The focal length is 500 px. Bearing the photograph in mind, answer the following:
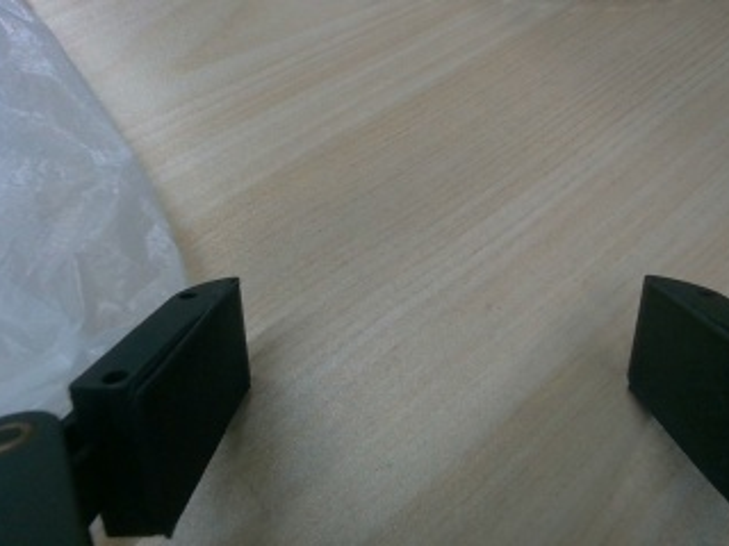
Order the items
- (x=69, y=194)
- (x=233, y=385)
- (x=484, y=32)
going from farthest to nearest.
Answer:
(x=484, y=32)
(x=69, y=194)
(x=233, y=385)

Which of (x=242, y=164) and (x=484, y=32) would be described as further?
(x=484, y=32)

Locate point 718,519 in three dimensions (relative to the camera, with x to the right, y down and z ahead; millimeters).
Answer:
(67, 47, 87)

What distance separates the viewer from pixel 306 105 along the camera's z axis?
144 mm

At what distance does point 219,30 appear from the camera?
0.532 feet

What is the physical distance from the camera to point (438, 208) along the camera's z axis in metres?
0.12

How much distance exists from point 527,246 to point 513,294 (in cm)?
1.4

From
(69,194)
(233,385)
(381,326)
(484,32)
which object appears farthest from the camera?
(484,32)

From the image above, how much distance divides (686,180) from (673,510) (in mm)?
83

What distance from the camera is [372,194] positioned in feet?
0.42

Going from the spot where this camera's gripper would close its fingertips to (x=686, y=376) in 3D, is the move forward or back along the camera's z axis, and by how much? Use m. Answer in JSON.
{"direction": "back", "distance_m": 0.039}

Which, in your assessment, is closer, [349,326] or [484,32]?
[349,326]

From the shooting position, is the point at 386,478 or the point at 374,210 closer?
the point at 386,478

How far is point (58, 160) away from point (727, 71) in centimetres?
19.7

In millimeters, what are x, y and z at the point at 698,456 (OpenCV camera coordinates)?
(51, 28, 72)

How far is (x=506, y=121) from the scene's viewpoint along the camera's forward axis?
0.451 feet

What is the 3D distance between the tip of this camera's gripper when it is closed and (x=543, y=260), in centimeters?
2.7

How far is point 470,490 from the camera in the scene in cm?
9.3

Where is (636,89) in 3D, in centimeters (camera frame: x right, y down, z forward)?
(8.1, -5.5, 14.1)

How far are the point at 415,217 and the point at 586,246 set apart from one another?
0.140ft

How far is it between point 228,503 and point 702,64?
0.580 feet

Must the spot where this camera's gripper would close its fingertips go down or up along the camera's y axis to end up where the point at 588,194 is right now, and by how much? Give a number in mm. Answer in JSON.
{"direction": "up", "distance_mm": 28}

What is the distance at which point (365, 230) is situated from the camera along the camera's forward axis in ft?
0.40

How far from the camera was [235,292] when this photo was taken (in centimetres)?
8.7

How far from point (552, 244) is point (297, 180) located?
6.7 cm

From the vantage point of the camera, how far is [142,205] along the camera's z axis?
0.426 ft

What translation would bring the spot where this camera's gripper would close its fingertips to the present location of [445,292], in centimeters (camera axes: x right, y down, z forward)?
(0.0, -0.3, 0.1)
